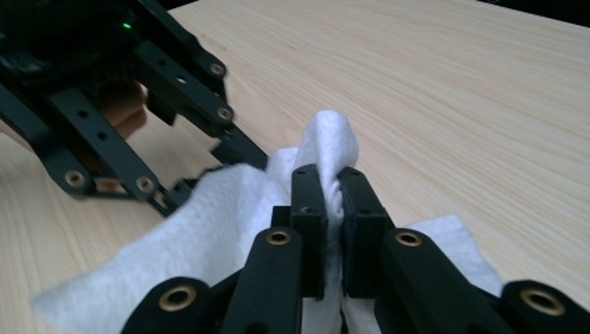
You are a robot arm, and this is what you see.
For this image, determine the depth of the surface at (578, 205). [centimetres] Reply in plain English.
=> The surface at (578, 205) appears at a camera distance of 18.6cm.
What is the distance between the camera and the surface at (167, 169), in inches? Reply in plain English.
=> The estimated depth of the surface at (167, 169) from the camera is 9.0in.
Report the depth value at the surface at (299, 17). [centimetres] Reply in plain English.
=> From where the picture was taken, the surface at (299, 17) is about 39.9cm away.
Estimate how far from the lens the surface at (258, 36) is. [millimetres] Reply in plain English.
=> The surface at (258, 36) sits 369mm from the camera.
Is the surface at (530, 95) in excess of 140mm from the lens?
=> Yes
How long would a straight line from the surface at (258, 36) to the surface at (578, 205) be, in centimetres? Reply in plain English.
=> Measured point to point, the surface at (258, 36) and the surface at (578, 205) are 34.0cm apart.
